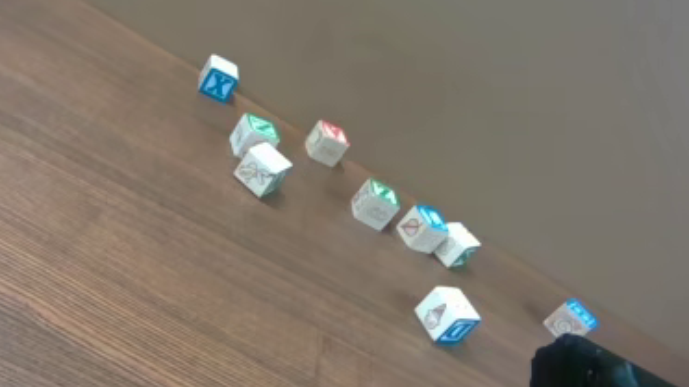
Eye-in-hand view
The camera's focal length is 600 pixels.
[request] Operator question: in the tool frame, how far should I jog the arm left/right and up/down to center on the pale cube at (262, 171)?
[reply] Right by 0.003 m, then down by 0.149 m
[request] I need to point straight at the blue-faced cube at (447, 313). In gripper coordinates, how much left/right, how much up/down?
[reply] Right by 0.141 m, then down by 0.230 m
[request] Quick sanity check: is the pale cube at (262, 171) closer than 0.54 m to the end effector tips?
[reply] Yep
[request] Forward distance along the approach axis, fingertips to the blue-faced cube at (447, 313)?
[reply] 0.278 m
